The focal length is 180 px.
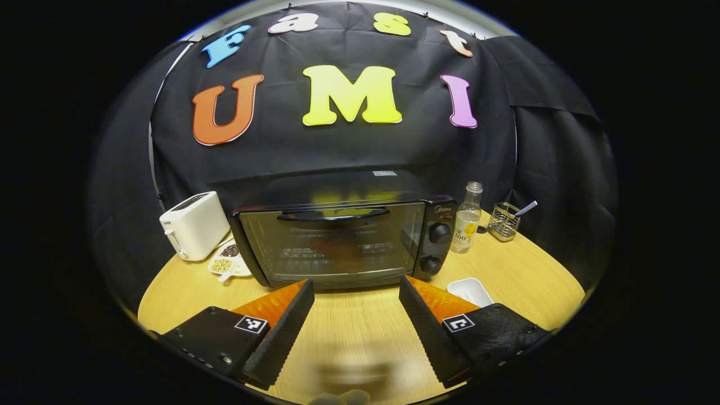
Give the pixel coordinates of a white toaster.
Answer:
(195, 225)

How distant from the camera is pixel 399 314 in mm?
236

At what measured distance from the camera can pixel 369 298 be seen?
274 millimetres

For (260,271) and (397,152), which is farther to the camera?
(397,152)

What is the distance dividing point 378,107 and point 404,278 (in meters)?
0.587

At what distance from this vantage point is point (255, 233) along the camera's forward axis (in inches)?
8.70

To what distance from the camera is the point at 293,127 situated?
0.489 metres

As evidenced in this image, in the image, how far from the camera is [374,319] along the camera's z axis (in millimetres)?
229

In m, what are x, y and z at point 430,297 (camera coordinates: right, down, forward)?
(0.049, 0.072, 0.103)

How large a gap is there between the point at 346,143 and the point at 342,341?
1.863 ft

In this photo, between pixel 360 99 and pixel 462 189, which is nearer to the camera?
pixel 360 99

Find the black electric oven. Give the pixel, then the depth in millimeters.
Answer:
[342,242], 237 millimeters

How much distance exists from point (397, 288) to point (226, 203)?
0.611 meters

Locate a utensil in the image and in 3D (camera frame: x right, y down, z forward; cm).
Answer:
(504, 220), at (41.1, 4.4, 38.7)

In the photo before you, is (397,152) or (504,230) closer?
(504,230)

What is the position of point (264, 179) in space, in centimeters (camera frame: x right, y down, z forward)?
(-30.8, -10.1, 52.0)

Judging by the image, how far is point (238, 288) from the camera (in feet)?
0.893

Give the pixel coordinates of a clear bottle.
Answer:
[468, 219]

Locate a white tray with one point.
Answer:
[469, 291]

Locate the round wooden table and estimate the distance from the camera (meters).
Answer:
[360,332], 0.207 meters

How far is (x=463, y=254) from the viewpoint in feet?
1.183

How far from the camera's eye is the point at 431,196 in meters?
0.230

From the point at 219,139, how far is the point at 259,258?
1.730 feet
